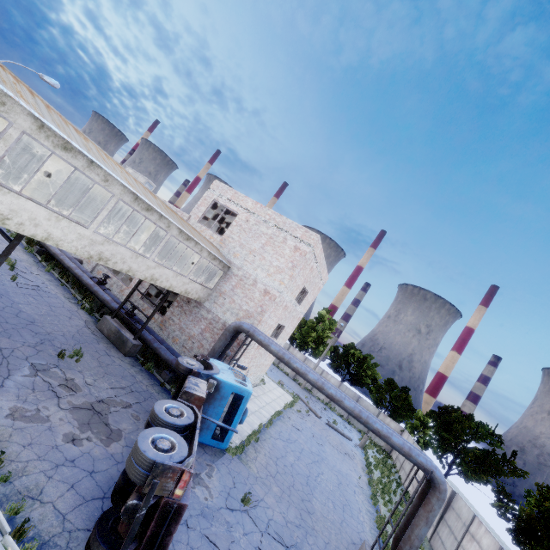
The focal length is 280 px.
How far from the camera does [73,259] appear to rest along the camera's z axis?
21.0 metres

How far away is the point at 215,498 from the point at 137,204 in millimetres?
11404

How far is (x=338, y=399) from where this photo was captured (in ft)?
43.1

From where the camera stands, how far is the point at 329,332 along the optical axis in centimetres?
4228

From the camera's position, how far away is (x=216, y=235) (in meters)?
19.9

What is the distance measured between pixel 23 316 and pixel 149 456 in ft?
37.2

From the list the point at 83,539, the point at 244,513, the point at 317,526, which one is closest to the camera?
the point at 83,539

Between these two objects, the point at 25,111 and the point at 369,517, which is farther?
the point at 369,517

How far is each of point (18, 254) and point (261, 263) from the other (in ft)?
54.4

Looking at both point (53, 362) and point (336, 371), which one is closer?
point (53, 362)

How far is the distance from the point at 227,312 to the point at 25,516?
12.5 meters

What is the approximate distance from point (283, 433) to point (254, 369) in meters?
5.15

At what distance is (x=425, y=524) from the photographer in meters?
11.1

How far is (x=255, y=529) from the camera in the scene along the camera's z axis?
392 inches

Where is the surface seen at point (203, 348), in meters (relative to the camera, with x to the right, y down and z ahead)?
(-4.64, 4.75, 17.77)

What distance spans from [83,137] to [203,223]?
13.3 metres

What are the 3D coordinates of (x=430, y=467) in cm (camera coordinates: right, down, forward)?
(657, 812, 1158)

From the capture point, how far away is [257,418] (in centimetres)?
1900

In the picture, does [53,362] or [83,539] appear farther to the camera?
[53,362]

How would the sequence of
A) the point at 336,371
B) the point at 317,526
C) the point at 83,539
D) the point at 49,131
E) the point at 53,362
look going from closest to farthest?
the point at 83,539, the point at 49,131, the point at 53,362, the point at 317,526, the point at 336,371

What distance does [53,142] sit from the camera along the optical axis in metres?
7.59

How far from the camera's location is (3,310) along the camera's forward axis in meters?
12.3

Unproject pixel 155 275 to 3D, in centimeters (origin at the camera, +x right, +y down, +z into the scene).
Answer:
(-586, 2, 1345)
